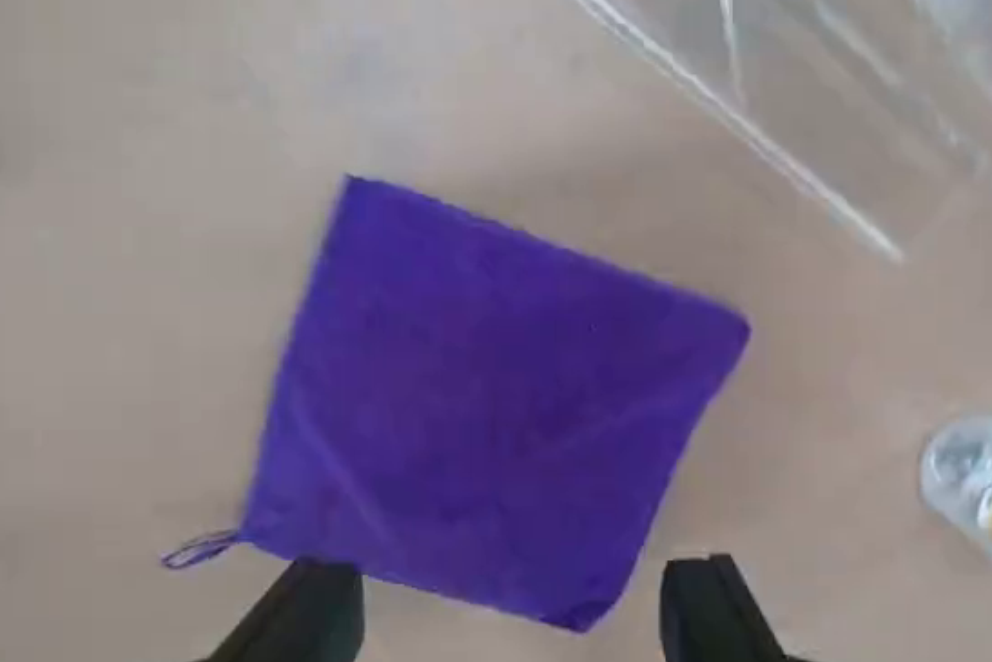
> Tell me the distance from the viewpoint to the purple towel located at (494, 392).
~48.6 cm.
